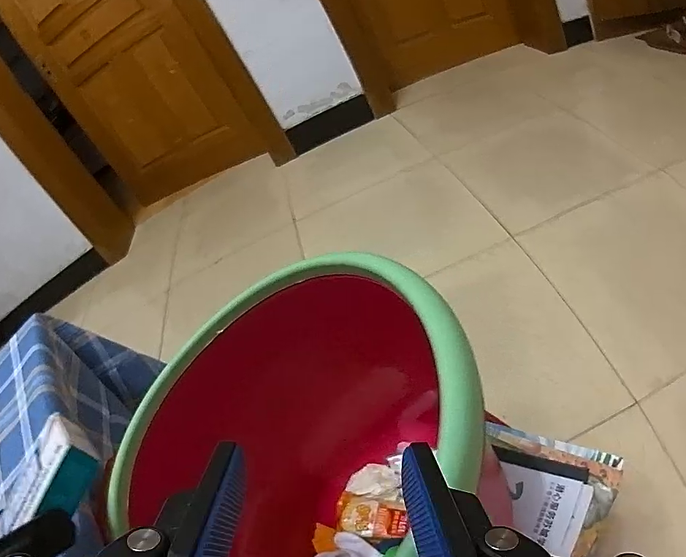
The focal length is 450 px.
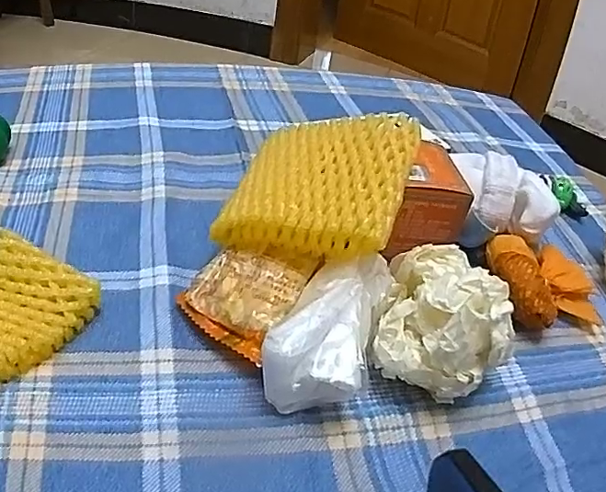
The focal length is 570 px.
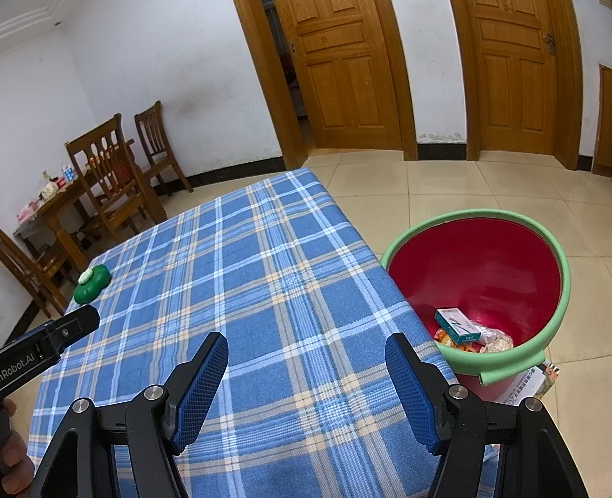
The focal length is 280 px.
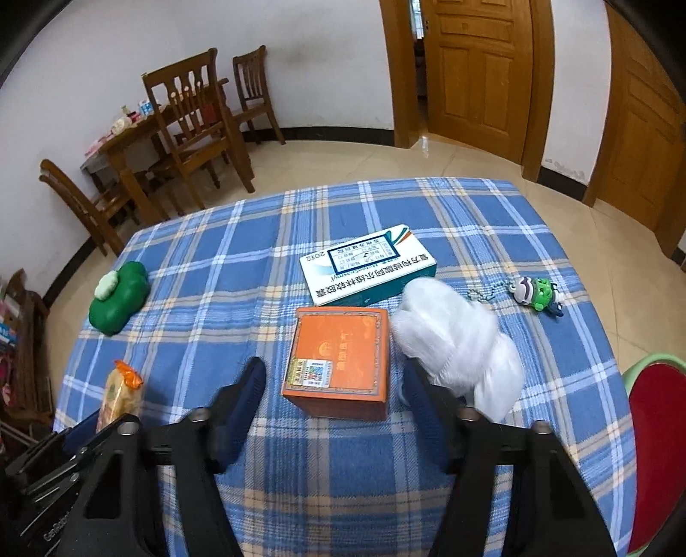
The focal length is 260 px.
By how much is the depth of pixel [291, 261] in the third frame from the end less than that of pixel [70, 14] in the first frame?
4.1 feet
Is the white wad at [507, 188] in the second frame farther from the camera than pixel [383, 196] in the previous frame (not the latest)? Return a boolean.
false
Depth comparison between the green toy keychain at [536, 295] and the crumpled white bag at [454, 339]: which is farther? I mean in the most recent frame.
the green toy keychain
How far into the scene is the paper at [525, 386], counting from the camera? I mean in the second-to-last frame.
approx. 1.1 feet
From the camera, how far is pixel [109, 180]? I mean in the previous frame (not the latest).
approx. 4.1 feet
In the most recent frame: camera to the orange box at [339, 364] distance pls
approx. 0.4 feet
